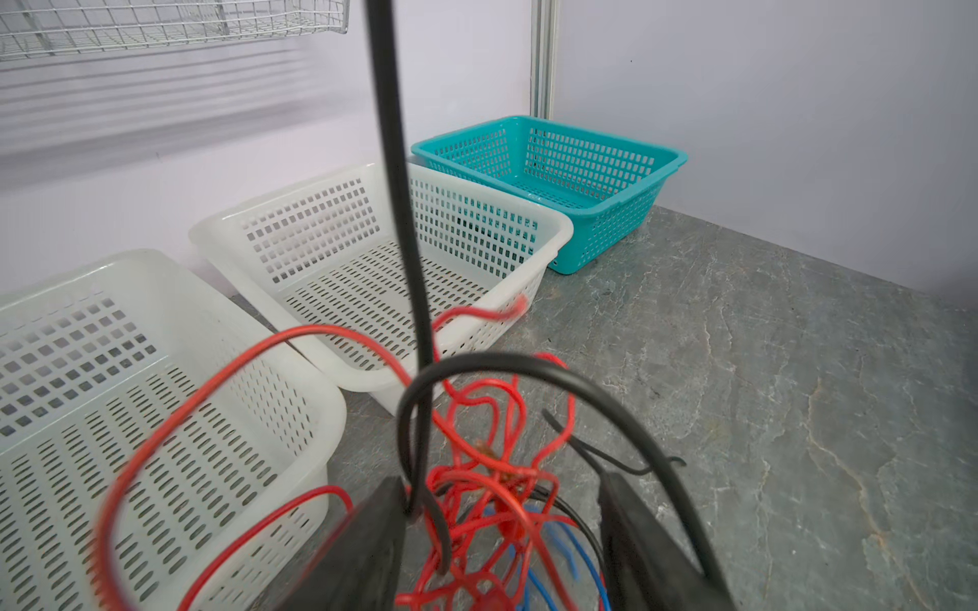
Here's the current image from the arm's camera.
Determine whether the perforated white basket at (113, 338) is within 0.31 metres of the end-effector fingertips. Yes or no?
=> no
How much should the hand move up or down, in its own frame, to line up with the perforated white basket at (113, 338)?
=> 0.093 metres down
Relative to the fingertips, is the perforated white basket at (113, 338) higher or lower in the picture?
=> higher
